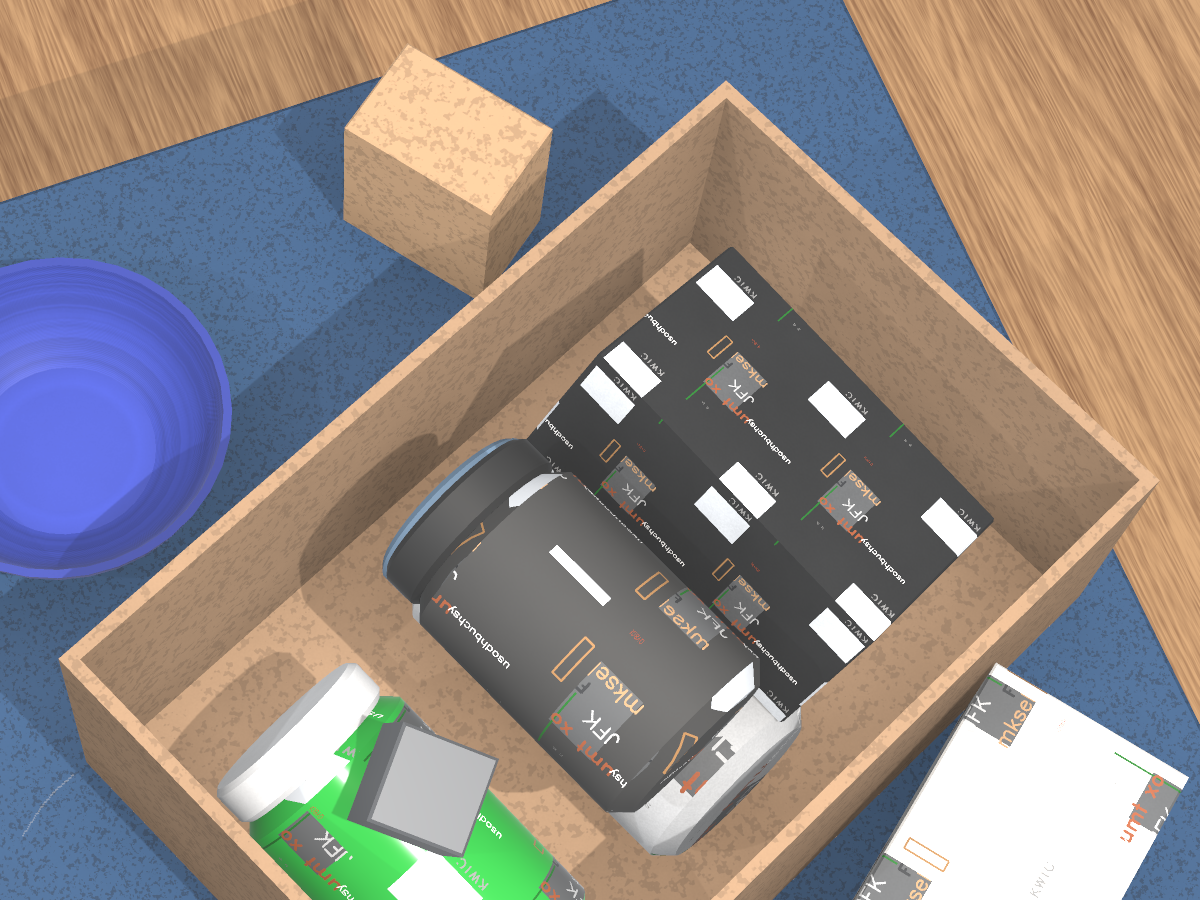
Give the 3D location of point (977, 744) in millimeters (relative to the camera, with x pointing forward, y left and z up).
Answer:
(1051, -126, -98)

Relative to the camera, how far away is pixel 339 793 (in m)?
1.000

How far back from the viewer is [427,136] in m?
1.104

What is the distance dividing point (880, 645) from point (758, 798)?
0.073m

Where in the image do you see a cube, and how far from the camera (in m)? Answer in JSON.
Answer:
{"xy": [423, 789], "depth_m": 0.973}

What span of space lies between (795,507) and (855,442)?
0.127 ft

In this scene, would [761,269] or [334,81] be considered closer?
[761,269]

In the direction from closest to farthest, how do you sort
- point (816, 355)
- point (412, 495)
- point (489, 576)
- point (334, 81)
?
point (489, 576) → point (816, 355) → point (412, 495) → point (334, 81)

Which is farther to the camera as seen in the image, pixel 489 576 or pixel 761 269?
pixel 761 269

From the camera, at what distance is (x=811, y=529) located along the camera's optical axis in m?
1.004

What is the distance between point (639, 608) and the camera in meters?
0.977

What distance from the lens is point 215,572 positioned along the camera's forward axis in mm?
1023

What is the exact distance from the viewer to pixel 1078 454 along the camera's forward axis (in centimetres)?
105.2

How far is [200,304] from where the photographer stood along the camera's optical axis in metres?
1.157

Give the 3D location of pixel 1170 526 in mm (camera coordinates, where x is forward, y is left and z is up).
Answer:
(2037, -370, -50)

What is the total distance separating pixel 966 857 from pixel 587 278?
24.1 cm

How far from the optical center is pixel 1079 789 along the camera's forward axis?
104.8 cm

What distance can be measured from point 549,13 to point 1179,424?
19.91 inches
